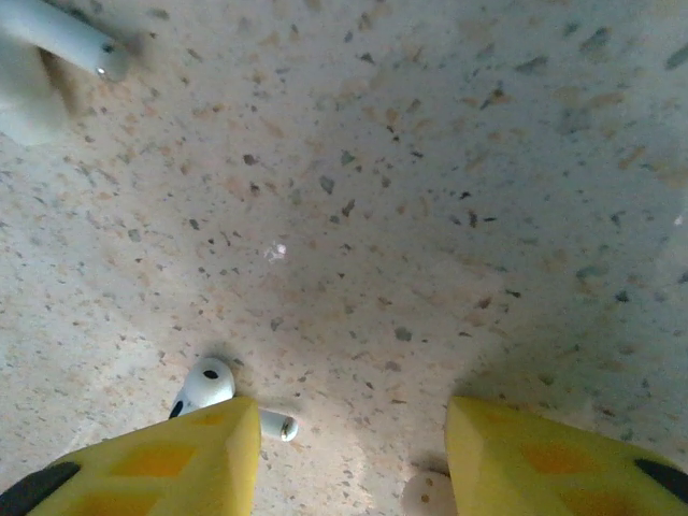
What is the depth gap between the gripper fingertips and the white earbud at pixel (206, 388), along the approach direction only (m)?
Something like 0.011 metres.
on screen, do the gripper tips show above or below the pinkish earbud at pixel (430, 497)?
The gripper tips appear above the pinkish earbud at pixel (430, 497) in the shot.
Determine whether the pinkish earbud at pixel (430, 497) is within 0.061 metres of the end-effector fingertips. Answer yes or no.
Yes.
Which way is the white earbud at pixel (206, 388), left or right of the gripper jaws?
Left for the white earbud at pixel (206, 388).
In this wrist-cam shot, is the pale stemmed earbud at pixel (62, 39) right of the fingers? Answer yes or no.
No.
